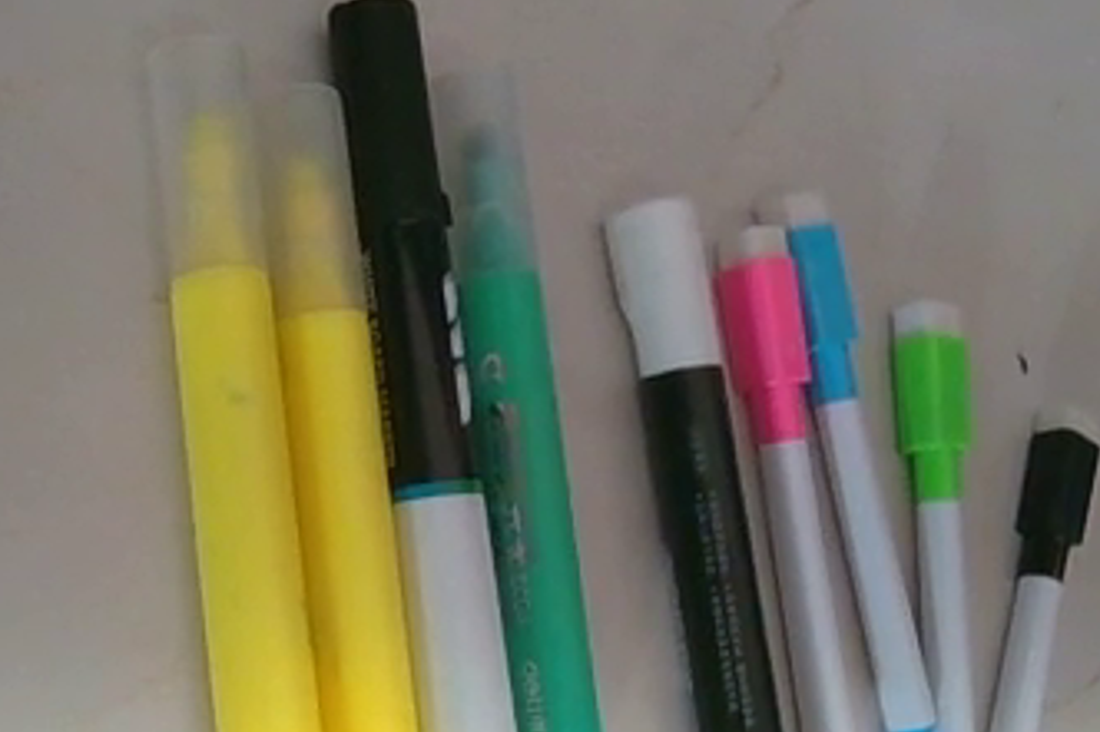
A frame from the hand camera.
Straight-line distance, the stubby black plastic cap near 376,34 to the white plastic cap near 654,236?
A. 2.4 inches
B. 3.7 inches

A

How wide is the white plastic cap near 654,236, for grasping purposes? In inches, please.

0.6 inches.

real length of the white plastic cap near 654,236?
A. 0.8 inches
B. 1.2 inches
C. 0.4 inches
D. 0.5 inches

B

